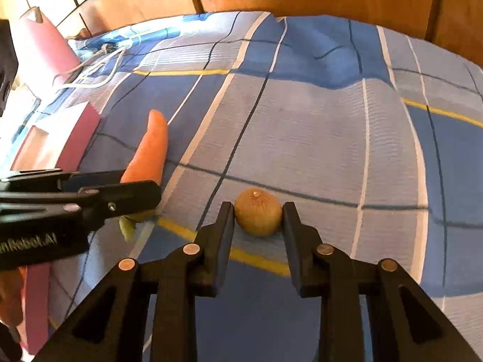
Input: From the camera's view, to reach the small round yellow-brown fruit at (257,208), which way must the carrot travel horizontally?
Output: right
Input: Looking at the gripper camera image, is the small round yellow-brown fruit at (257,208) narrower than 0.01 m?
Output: no
